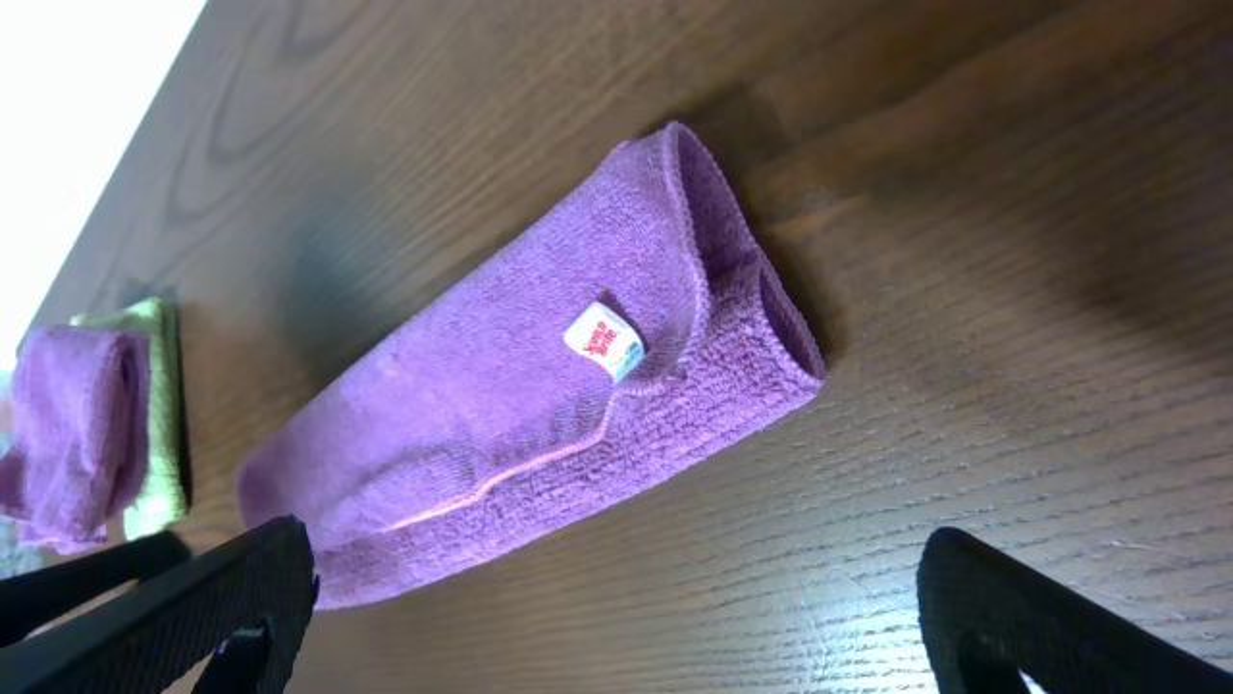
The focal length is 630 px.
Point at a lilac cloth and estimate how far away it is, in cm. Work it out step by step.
Position in the image: (472, 440)
Edge pixels: (451, 290), (578, 519)
Apparent size = √((578 − 451)² + (519 − 290)²) = 262 px
Actual size ≈ 9.5 cm
Depth = focal length × actual size ÷ apparent size = 630 × 9.5 ÷ 262 = 22.8 cm
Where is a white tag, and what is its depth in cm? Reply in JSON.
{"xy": [602, 336], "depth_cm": 19.7}
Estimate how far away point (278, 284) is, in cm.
37.1
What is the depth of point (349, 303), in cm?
32.6
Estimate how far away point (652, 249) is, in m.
0.181
